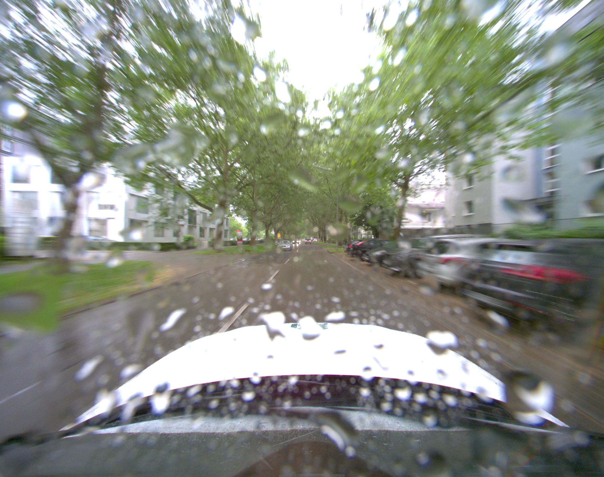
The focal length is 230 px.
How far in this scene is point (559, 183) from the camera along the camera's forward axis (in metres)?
16.2

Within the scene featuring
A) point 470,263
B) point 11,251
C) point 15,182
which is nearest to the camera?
point 470,263

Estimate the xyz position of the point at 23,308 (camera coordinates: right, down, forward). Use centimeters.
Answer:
(-619, 154, 494)

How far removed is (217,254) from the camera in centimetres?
2078

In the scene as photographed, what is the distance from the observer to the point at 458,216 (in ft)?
81.0

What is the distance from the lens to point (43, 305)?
517 cm

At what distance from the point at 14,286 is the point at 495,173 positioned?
29.5 m

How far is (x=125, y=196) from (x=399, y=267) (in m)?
35.6

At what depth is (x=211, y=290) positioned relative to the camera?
7.14m

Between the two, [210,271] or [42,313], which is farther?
[210,271]

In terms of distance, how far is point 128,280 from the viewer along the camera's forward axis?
26.5 feet

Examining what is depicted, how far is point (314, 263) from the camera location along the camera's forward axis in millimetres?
13840

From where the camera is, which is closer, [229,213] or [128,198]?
[128,198]

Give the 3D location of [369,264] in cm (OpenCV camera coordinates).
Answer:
(350, 151, 1249)

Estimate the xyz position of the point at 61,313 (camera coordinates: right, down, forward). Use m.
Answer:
(-5.38, 1.65, 4.96)

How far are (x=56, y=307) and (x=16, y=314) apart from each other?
546 millimetres

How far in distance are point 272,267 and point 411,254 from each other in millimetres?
6890

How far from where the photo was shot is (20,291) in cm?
612

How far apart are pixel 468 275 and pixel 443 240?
244cm

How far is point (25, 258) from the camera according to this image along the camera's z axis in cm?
1204

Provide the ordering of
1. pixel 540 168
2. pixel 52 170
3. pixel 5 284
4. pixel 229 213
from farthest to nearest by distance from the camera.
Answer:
pixel 229 213
pixel 540 168
pixel 52 170
pixel 5 284

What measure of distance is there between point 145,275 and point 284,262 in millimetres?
7337
